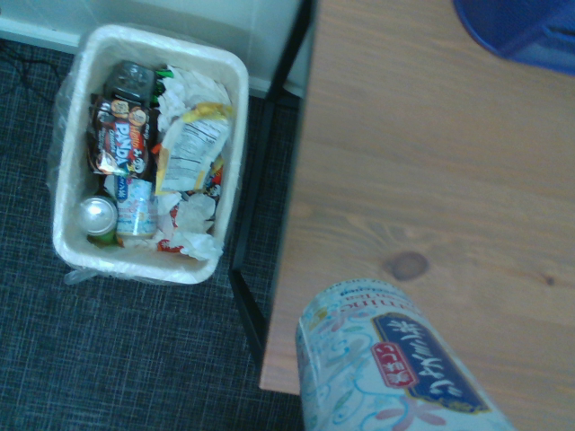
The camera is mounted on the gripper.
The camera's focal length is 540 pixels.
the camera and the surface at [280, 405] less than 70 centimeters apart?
No.
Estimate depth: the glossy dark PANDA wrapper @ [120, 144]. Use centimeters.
73.8 centimeters.
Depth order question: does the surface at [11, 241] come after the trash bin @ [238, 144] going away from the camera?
Yes.
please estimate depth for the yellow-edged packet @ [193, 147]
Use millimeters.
757 millimeters.
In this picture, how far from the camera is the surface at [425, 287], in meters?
0.407 meters.
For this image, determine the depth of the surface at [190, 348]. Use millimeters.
1096 millimeters.
